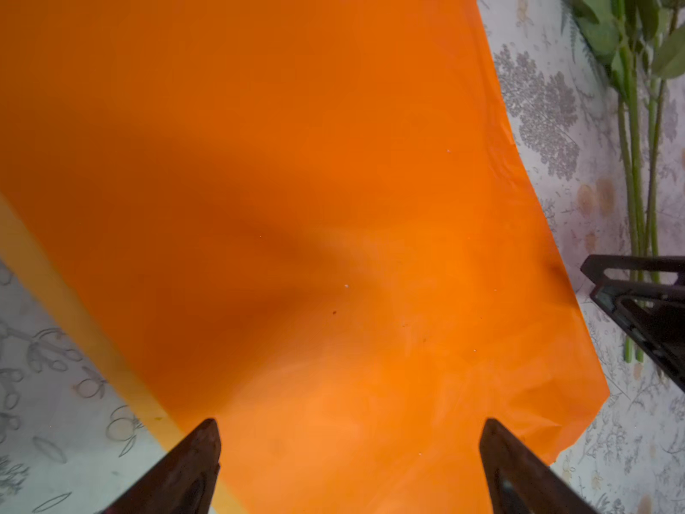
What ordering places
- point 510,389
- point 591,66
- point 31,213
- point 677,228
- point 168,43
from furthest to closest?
point 677,228 > point 591,66 > point 510,389 > point 168,43 > point 31,213

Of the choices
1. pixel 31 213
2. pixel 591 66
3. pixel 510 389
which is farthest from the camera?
pixel 591 66

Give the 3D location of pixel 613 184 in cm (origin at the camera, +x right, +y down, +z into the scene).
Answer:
(29.0, -7.1, 29.8)

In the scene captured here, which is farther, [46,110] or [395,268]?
[395,268]

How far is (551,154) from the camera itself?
0.824 ft

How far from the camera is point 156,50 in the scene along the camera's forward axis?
0.422 ft

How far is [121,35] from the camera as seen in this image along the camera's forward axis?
0.124 m

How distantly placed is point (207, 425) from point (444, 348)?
0.151m

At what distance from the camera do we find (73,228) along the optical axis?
4.52 inches

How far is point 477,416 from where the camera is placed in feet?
0.659

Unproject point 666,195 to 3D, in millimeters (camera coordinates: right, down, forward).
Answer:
(417, -74, 357)

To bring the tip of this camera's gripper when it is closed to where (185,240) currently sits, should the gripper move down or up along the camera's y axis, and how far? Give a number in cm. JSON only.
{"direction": "up", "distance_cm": 6.1}

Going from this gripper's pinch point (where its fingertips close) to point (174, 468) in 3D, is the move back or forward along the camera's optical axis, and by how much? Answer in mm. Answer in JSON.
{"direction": "back", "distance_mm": 23}

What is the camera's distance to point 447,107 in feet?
0.647

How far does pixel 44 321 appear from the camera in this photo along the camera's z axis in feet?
0.362

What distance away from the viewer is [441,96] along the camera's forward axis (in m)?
0.195

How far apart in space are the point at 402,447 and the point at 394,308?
0.082m

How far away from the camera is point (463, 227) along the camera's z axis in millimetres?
200

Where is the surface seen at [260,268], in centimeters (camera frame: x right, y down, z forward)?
(-4.0, 0.6, 14.3)

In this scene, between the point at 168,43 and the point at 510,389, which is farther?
the point at 510,389

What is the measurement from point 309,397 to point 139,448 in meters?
0.075

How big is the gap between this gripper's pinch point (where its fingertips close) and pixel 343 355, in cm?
6.8

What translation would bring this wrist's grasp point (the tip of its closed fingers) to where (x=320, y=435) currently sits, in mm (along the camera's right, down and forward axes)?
(-14, 36, 61)

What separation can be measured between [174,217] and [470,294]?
186mm

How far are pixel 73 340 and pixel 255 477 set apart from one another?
3.85 inches

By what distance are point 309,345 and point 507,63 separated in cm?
25.2

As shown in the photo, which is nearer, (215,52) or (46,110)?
(46,110)
